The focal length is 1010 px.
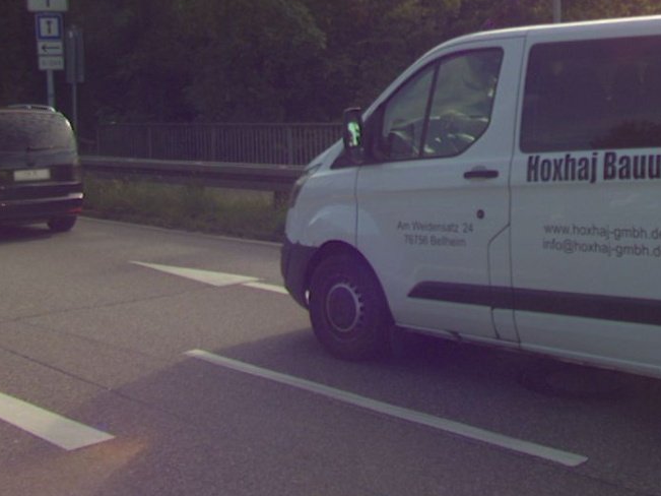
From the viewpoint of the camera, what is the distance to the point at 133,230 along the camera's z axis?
13707 millimetres

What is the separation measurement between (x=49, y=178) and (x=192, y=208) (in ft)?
7.14

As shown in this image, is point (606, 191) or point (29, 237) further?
point (29, 237)

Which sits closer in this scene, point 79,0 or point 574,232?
point 574,232

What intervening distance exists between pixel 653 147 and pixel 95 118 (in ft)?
87.5

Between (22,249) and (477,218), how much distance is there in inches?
313

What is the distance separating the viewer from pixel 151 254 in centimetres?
1122

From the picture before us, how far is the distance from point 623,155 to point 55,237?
9.87 meters

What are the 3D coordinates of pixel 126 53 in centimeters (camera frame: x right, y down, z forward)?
(-501, -464, 2482)

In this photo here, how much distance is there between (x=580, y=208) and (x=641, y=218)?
0.33 meters

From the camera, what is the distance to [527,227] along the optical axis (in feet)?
16.7

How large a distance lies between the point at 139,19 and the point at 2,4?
5325mm

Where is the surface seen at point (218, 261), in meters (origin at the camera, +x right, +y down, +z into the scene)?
(-1.13, 0.12, 10.53)

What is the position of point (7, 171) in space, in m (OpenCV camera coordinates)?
(-3.67, -0.86, 11.76)

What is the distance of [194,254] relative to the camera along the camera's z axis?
11.4 meters

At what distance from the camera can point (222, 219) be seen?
13.2 meters

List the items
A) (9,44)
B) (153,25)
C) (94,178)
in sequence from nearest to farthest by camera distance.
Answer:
1. (94,178)
2. (153,25)
3. (9,44)

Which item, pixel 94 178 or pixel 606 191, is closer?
pixel 606 191

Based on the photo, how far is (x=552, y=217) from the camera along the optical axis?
16.3 ft

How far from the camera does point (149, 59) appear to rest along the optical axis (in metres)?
23.6

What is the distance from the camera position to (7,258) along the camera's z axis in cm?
1110

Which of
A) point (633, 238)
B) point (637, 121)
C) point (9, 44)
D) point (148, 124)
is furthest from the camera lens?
point (9, 44)

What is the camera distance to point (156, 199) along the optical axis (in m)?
14.8
